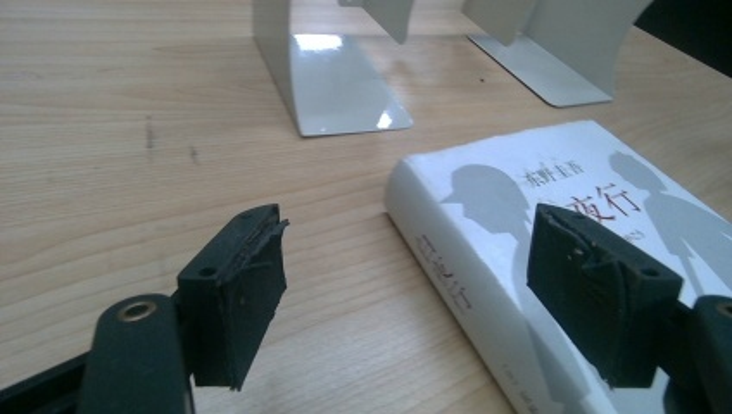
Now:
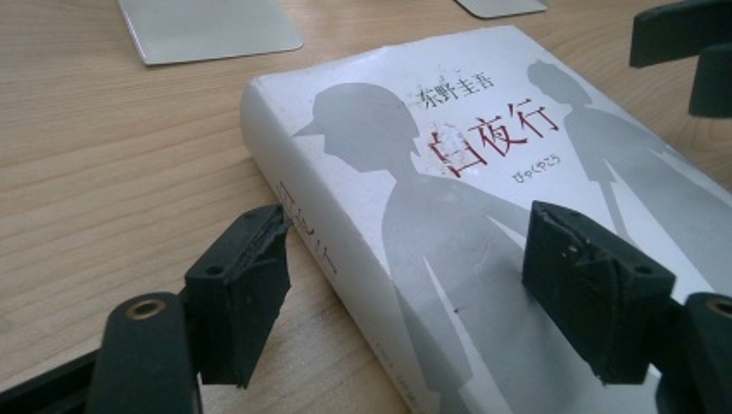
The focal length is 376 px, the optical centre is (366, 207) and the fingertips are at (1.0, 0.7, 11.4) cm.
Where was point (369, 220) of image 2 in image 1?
[502, 269]
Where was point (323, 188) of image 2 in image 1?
[465, 243]
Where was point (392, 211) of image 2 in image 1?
[517, 263]
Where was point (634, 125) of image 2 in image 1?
[706, 211]
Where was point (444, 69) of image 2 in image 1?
[543, 157]
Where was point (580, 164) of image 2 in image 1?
[661, 240]
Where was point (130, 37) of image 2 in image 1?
[291, 114]
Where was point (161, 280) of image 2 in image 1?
[328, 301]
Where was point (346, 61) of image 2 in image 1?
[468, 146]
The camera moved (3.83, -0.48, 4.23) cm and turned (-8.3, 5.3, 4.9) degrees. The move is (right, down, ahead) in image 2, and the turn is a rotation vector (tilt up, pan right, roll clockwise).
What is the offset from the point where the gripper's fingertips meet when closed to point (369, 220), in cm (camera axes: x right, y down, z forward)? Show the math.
In image 1: (502, 269)
Lens distortion: small
Corrected for the turn = (502, 269) rotated by (8.3, -5.3, -4.9) degrees = (465, 203)
Parallax in x = 465 - 369 = 96 px
Pixels from centre = 465 - 366 = 99 px
Depth = (focal length * move right - pixels from centre * move ahead) / parallax = (376 * 3.83 - 99 * 4.23) / 96 = (1440.08 - 418.77) / 96 = 1021.31 / 96 = 10.6 cm
Right of the camera = (x - centre x) * depth / focal length = (369 - 366) * 10.6 / 376 = 0.1 cm
Down from the camera = (y - centre y) * depth / focal length = (220 - 207) * 10.6 / 376 = 0.4 cm
Offset = (right, down, depth) - fingertips = (0.1, 0.4, 10.6) - (1.0, 0.7, 11.4) = (-0.9, -0.3, -0.8) cm
Between the fingers? yes
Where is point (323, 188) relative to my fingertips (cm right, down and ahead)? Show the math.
In image 1: (465, 243)
Lens distortion: small
Corrected for the turn = (465, 243) rotated by (8.3, -5.3, -4.9) degrees = (429, 181)
Parallax in x = 429 - 323 = 106 px
Pixels from centre = 429 - 366 = 63 px
Depth = (focal length * move right - pixels from centre * move ahead) / parallax = (376 * 3.83 - 63 * 4.23) / 106 = (1440.08 - 266.49) / 106 = 1173.59 / 106 = 11.1 cm
Right of the camera = (x - centre x) * depth / focal length = (323 - 366) * 11.1 / 376 = -1.3 cm
Down from the camera = (y - centre y) * depth / focal length = (188 - 207) * 11.1 / 376 = -0.6 cm
Offset = (right, down, depth) - fingertips = (-1.3, -0.6, 11.1) - (1.0, 0.7, 11.4) = (-2.3, -1.3, -0.3) cm
Between the fingers? maybe
